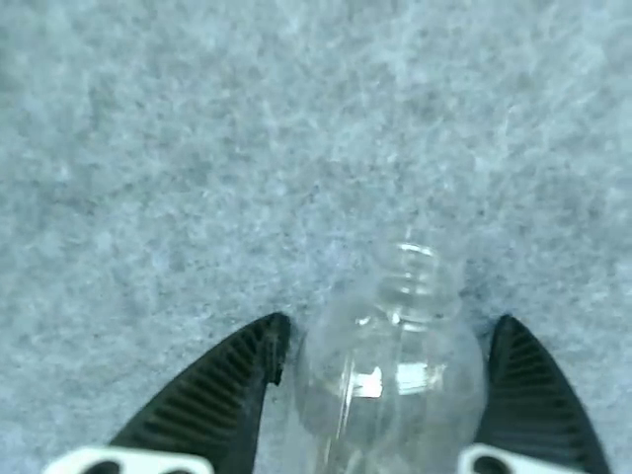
how far between pixel x=406, y=206 and pixel x=109, y=134
a. 7 centimetres
b. 12 centimetres
c. 21 centimetres
a.

Checking: how far is pixel x=538, y=274 from my camera right now?
a. 8 centimetres
b. 11 centimetres
b.

So how far away from us is pixel x=109, y=134 in this picture?
a. 10 centimetres
b. 14 centimetres
a.

How far is pixel x=440, y=246 from where the picture was taken?
a. 21 centimetres
b. 11 centimetres
c. 41 centimetres
b.

I'd like the distance from the camera to pixel x=435, y=259.
a. 11 centimetres
b. 2 centimetres
c. 5 centimetres
d. 22 centimetres
a.

At what distance from the camera does pixel x=406, y=206 appear?
a. 7 centimetres
b. 10 centimetres
b.

